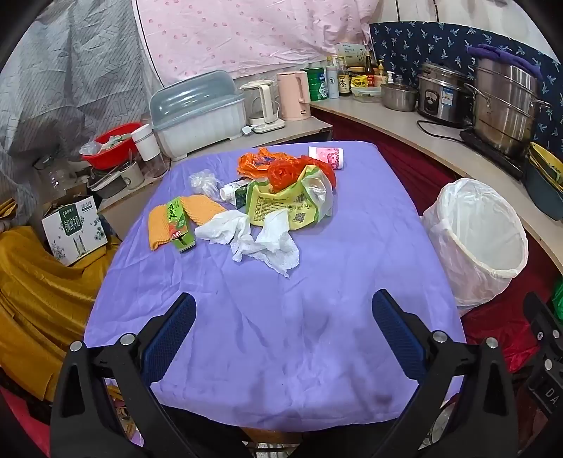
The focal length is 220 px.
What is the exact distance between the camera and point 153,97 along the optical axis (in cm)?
64.5

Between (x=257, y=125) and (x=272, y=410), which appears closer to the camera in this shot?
(x=272, y=410)

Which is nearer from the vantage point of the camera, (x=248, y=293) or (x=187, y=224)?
(x=248, y=293)

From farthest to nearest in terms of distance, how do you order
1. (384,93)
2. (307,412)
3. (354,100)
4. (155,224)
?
(354,100)
(384,93)
(155,224)
(307,412)

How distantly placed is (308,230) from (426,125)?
709 mm

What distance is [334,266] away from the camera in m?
0.326

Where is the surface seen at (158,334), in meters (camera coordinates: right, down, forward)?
(-0.050, 0.042, 0.069)

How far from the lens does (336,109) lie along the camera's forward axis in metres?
0.838

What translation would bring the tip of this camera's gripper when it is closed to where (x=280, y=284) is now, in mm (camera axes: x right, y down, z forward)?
(-2, 48, 184)

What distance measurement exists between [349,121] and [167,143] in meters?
0.742

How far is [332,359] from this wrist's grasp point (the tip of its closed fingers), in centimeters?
17.1

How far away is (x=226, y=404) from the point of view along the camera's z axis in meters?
0.194

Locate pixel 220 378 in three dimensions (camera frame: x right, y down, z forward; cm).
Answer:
(-7.9, 19.1, 22.0)

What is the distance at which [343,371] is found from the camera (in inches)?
8.42

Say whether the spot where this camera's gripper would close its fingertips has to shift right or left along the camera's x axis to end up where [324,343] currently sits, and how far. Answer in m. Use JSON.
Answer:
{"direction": "right", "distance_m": 0.054}

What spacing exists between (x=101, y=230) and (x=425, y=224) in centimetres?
110.2

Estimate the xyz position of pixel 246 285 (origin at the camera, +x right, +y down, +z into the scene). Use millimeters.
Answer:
(-55, 86, 319)

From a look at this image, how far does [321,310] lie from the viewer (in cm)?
27.7

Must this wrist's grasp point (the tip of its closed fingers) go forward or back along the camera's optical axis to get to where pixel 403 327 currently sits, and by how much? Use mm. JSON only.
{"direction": "back", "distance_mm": 58}

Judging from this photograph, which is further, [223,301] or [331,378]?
[223,301]

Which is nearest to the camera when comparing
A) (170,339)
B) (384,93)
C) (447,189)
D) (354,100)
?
(170,339)

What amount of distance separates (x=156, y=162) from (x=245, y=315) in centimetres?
69.8

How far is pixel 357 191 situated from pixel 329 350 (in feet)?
1.093

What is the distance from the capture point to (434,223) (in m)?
0.350

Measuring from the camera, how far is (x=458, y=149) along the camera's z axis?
0.490 m

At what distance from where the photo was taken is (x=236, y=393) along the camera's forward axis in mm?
206

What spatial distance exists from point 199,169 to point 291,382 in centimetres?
60.6
